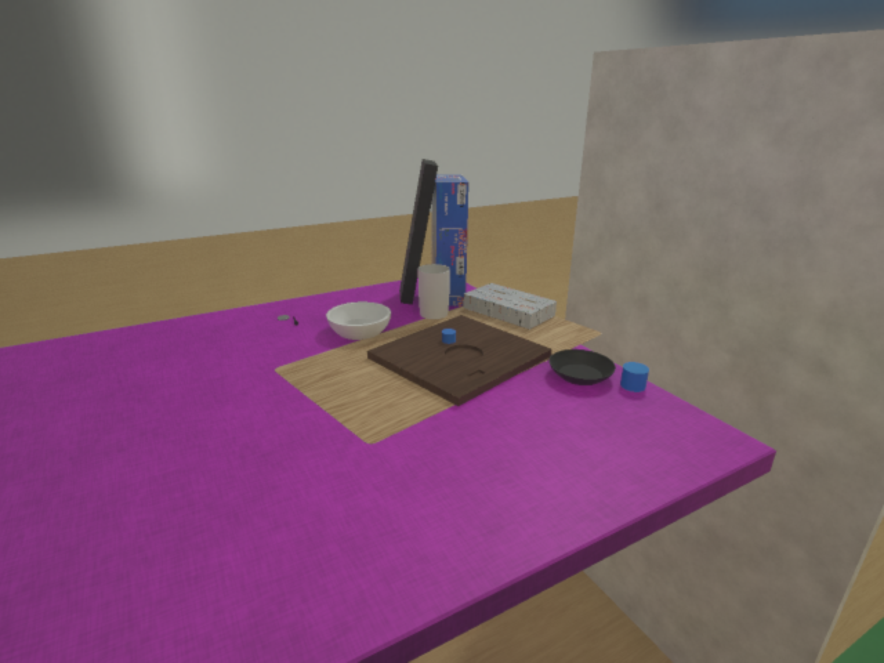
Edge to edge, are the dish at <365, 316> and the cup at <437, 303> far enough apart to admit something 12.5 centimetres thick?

nope

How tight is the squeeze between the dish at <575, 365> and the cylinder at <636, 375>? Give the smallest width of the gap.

approx. 0.8 centimetres

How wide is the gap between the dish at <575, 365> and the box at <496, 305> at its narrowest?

approx. 10.8 centimetres

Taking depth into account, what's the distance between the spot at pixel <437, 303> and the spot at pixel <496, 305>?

approx. 9.3 centimetres

